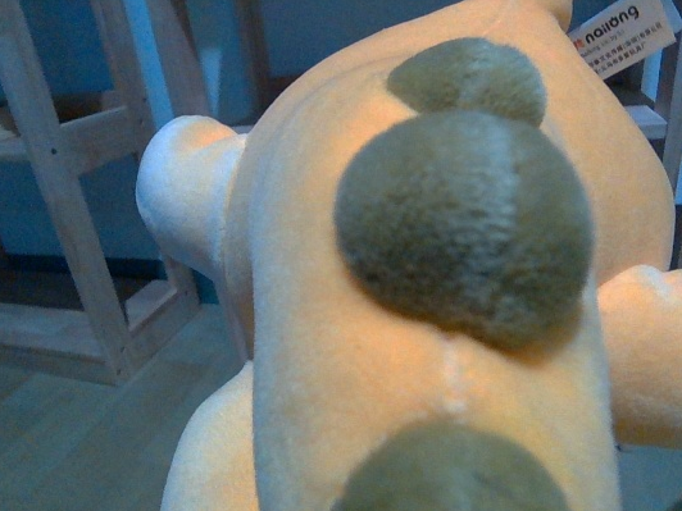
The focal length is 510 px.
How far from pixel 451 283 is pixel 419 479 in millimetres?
23

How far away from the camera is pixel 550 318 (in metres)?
0.07

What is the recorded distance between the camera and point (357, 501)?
61 millimetres

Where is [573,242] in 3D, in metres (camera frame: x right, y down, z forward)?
(0.029, -0.002, 0.063)

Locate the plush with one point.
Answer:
(449,359)

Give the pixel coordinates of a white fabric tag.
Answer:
[622,28]

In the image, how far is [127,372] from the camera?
107.4 cm

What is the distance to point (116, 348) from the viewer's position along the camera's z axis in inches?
41.19

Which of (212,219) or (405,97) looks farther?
(212,219)

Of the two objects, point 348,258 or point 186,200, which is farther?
point 186,200

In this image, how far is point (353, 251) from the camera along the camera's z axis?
68mm

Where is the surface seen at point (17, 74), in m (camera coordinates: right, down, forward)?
(-0.514, -0.287, 0.805)

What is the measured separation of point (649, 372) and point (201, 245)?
0.349 feet

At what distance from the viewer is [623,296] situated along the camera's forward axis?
0.365 ft

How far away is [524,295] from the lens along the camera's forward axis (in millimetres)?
62

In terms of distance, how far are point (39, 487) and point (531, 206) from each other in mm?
1007

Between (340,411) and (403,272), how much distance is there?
0.02 meters

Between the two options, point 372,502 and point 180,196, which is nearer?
point 372,502

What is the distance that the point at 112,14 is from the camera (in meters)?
0.94
